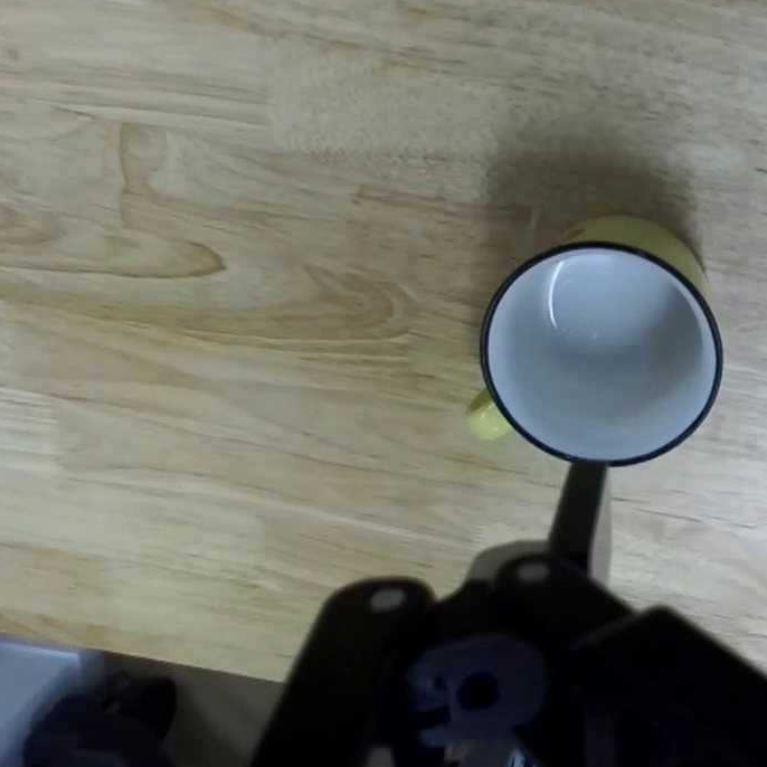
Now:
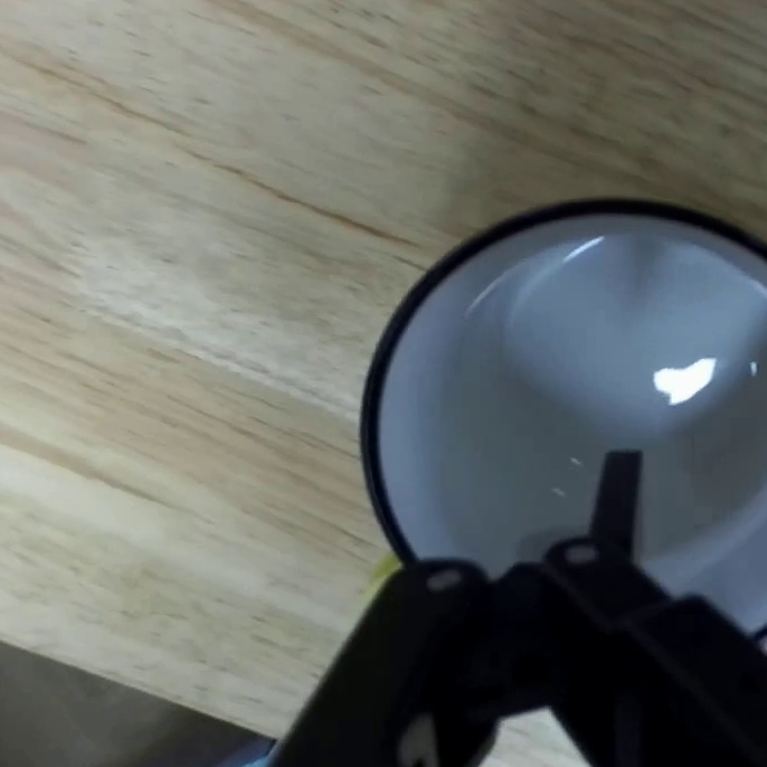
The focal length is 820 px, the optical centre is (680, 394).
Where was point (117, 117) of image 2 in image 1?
[489, 472]
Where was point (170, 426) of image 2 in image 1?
hidden
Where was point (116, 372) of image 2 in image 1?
hidden
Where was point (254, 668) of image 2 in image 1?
hidden
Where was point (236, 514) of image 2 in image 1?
hidden
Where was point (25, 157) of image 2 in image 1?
[447, 496]
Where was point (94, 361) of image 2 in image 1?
hidden
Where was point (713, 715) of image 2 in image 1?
on the gripper
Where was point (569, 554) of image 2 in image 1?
on the gripper
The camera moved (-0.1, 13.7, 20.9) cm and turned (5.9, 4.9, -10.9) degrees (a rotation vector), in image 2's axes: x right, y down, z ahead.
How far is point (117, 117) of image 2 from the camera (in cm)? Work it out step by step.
In image 1: (489, 472)
Lens distortion: small
With the camera's turn undone = (489, 472) rotated by (-5.9, -4.9, 10.9) degrees = (391, 515)
Disparity in y = 515 - 117 = 398 px
Pixels from centre = 515 - 394 = 121 px
Depth = (focal length * move down - pixels from centre * move ahead) / disparity = (820 * 13.7 - 121 * 20.9) / 398 = (11234 - 2528.9) / 398 = 8705.1 / 398 = 21.9 cm
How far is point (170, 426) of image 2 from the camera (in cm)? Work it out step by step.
In image 1: hidden, so can't triangulate
Estimated depth: about 24.5 cm
